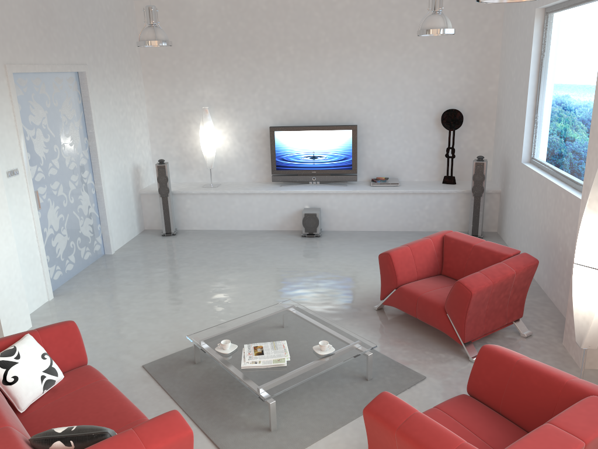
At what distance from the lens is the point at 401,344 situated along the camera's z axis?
469cm

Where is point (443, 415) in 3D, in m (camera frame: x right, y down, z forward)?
(0.87, 1.15, 3.11)

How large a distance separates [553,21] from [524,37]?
0.62 m

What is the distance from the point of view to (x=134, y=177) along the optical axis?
8034 millimetres

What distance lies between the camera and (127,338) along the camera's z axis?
4965 mm

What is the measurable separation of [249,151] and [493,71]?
393 centimetres

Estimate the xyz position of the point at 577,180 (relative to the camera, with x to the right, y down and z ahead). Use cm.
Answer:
(275, -43, 511)

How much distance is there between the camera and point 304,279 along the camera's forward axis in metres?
6.20

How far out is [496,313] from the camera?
4577mm

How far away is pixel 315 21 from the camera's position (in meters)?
7.75

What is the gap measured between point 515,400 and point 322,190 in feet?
16.7

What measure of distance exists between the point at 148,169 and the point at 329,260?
144 inches

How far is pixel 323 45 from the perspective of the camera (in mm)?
7834

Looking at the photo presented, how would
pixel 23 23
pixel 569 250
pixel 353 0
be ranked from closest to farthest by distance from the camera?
pixel 569 250 → pixel 23 23 → pixel 353 0

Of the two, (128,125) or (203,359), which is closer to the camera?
(203,359)

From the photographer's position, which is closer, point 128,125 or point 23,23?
point 23,23

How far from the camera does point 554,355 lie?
14.6 feet

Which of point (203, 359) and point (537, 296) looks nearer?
point (203, 359)

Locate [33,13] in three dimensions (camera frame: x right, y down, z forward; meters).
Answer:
(-2.85, -2.26, 5.57)

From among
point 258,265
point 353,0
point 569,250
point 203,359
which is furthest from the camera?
point 353,0

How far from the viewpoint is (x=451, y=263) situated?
5.18 meters

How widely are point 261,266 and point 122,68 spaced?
3.65 metres

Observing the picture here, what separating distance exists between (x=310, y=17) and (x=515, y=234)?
430 centimetres
